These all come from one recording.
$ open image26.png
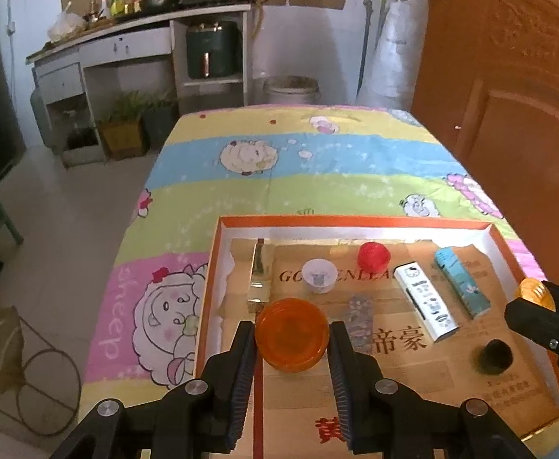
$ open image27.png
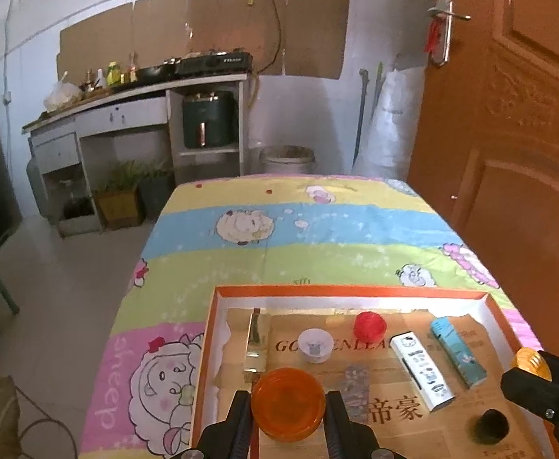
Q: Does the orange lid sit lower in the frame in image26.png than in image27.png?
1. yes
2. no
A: 2
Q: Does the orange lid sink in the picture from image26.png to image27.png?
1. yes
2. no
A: 1
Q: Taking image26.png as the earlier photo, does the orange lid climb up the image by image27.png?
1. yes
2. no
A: 2
